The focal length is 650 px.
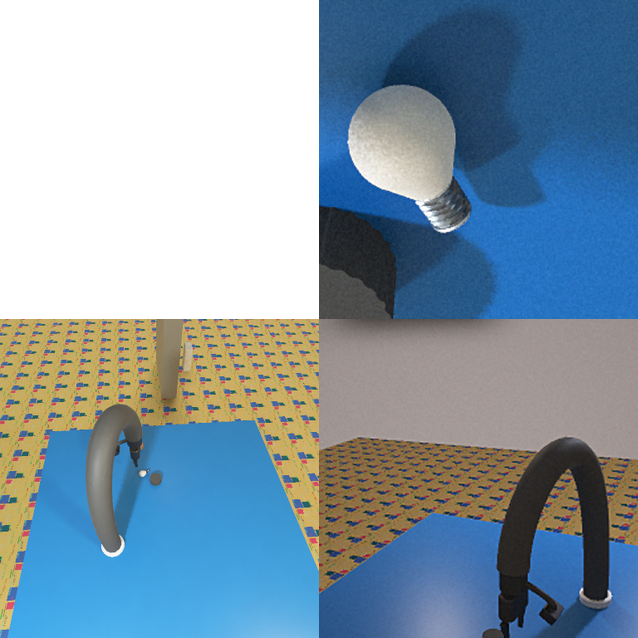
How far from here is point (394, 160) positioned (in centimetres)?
16.8

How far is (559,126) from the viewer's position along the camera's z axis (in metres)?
0.20

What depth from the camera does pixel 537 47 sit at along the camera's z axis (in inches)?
7.27

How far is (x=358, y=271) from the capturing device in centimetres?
19.7

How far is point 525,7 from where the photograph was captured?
6.99 inches

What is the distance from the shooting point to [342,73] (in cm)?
18.5

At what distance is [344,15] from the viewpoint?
0.17 meters
